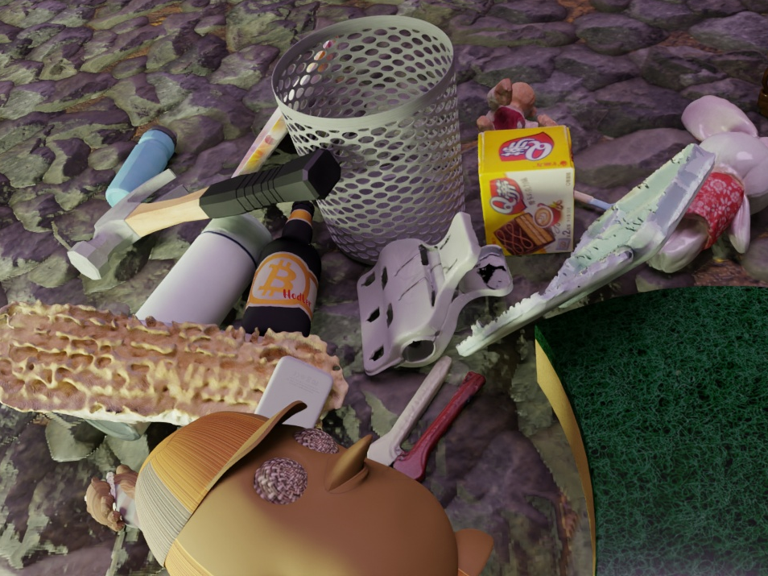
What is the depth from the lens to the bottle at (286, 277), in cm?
69.1
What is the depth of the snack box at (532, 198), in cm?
68.2
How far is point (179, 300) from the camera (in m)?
0.634
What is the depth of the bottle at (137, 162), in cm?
85.6
